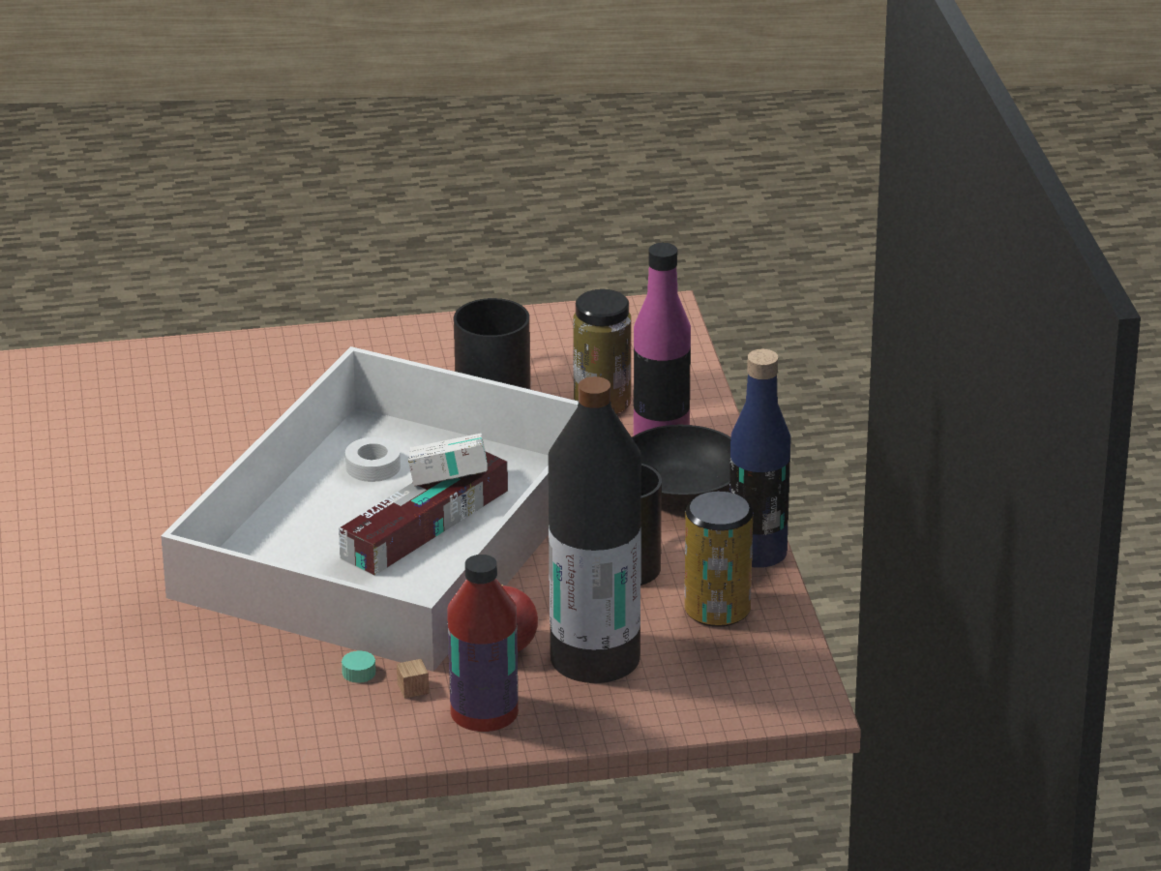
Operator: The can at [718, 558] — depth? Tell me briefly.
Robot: Somewhere near 11.4 ft.
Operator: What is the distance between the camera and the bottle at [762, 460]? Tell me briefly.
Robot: 11.6 ft from the camera.
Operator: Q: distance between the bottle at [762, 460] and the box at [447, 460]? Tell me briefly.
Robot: About 1.1 ft apart.
